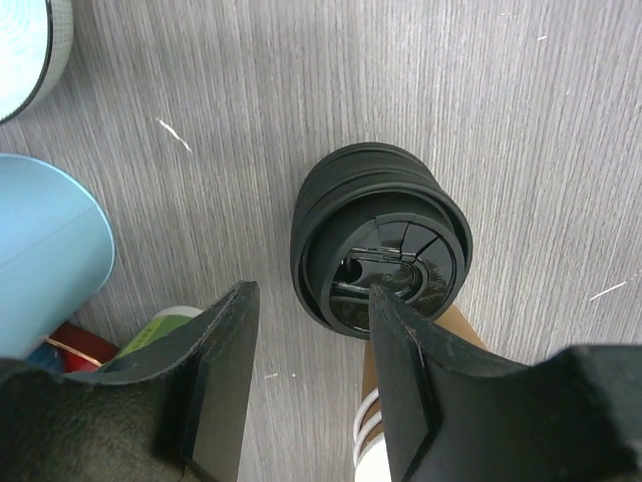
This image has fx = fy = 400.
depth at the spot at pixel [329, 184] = 18.3 cm
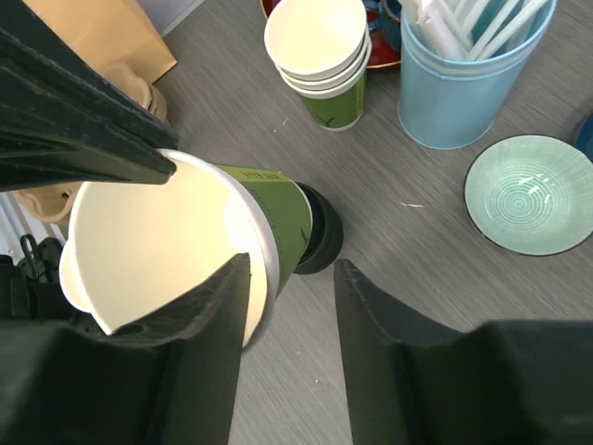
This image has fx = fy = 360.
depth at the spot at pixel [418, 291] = 37.8 cm
